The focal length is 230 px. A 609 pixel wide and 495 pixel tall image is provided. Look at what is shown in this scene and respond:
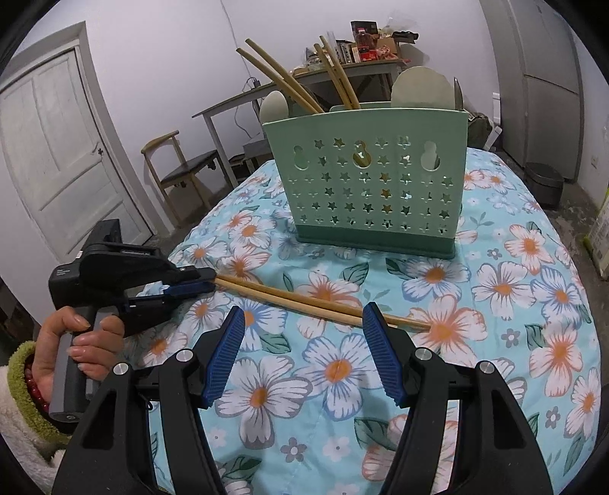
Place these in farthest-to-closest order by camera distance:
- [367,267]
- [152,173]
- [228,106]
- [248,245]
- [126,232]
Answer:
[126,232]
[152,173]
[228,106]
[248,245]
[367,267]

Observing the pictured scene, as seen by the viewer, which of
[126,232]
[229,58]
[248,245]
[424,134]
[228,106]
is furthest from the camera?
[229,58]

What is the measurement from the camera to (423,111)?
130mm

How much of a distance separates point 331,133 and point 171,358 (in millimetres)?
189

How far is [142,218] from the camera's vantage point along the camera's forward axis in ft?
5.262

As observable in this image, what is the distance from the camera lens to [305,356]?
0.162m

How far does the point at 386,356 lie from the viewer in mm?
81

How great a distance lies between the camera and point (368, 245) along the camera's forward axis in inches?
9.32

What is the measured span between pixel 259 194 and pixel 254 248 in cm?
15.2

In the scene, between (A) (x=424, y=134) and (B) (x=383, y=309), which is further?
(B) (x=383, y=309)

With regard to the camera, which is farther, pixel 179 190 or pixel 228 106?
pixel 179 190

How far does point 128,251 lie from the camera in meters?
0.171

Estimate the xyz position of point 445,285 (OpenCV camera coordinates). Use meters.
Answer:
(0.124, 0.029, 0.174)

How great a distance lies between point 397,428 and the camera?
0.346ft

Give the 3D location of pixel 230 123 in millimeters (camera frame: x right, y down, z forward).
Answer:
(-650, -1162, 1837)

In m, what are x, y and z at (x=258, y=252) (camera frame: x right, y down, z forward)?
(-0.049, 0.001, 0.265)

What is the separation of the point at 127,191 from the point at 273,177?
172.1cm

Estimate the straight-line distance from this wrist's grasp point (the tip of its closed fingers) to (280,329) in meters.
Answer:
0.068

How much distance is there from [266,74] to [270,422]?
0.262 metres

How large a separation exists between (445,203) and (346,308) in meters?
0.125

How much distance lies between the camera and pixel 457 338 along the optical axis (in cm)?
13.7

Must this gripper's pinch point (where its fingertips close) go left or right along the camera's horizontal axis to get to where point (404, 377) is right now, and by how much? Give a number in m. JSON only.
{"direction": "right", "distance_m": 0.034}

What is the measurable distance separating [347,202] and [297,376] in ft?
0.522

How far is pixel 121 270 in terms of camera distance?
0.551 feet

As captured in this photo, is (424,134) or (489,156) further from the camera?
(489,156)

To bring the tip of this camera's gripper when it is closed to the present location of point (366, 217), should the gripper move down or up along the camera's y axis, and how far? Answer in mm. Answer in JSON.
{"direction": "up", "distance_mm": 69}

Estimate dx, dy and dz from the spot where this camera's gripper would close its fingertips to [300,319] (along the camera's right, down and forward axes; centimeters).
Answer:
(-0.2, 2.0, 6.1)
